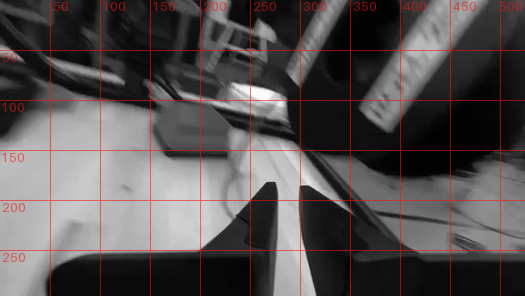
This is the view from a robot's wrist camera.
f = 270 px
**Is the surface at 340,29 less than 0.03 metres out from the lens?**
No

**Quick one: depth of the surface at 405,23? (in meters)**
0.060

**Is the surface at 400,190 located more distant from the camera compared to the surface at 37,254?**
Yes

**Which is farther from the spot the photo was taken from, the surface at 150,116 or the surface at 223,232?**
surface at 150,116

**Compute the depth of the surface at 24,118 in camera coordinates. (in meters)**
0.353

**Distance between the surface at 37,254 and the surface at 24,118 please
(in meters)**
0.247

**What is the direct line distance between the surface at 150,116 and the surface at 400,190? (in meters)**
2.900

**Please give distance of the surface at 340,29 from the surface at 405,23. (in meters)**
0.026

